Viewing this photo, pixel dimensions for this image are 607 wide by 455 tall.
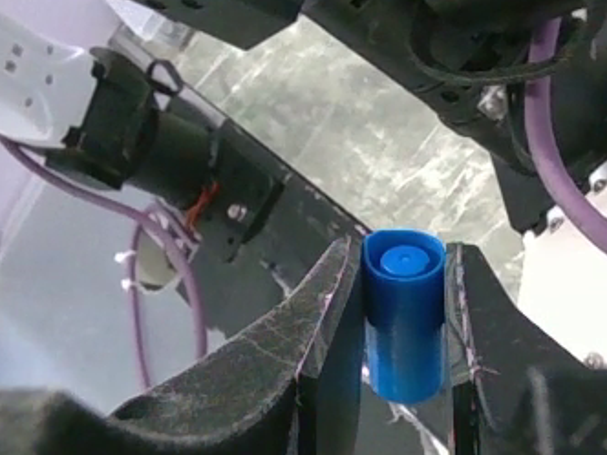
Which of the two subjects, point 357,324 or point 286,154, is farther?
point 286,154

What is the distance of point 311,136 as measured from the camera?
0.578m

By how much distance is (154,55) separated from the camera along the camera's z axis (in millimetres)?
799

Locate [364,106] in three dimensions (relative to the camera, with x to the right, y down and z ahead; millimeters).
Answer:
(43, -83, 546)

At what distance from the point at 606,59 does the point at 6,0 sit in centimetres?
69.4

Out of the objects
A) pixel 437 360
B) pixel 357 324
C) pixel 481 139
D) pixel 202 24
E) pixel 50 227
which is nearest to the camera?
pixel 357 324

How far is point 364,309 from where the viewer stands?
0.140 metres

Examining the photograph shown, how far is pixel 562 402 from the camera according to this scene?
0.111ft

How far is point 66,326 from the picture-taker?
0.743 m

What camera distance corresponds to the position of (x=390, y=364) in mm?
147

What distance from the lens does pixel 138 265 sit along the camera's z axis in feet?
2.225

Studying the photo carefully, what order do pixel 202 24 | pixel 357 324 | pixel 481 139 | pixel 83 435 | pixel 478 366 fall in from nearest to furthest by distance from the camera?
pixel 83 435
pixel 478 366
pixel 357 324
pixel 202 24
pixel 481 139

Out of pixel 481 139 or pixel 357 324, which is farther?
pixel 481 139

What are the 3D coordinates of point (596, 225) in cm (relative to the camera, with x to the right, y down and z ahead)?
(8.0, 0.0, 20.9)

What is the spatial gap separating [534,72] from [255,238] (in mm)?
391

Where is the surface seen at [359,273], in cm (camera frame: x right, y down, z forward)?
(0.9, 0.7, 12.7)

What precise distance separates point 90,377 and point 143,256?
10.5 centimetres

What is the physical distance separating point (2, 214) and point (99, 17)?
0.754 feet

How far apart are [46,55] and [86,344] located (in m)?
0.285

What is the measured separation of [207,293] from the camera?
1.982ft

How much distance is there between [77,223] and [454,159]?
44.3 cm

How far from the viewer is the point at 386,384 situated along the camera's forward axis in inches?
5.95
